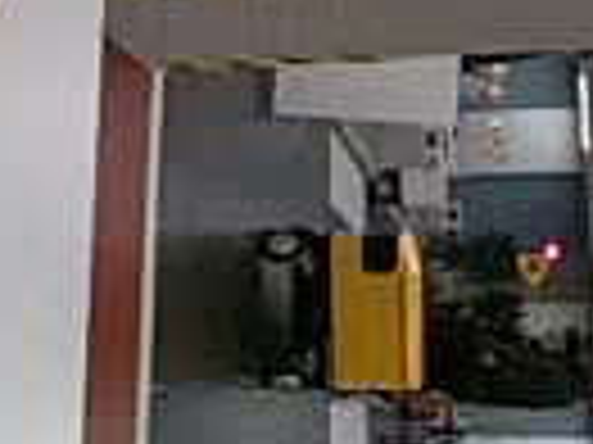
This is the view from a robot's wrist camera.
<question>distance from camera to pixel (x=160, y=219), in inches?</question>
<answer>Around 128.1 inches</answer>
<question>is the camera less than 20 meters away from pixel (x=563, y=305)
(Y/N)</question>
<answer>Y</answer>
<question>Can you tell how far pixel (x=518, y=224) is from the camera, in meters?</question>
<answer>Around 11.401 meters</answer>
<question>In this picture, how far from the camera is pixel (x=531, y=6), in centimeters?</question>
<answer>Around 251.8 centimeters</answer>
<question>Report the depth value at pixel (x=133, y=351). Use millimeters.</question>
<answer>Around 2984 millimeters</answer>
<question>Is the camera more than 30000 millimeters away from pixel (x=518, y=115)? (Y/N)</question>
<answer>N</answer>
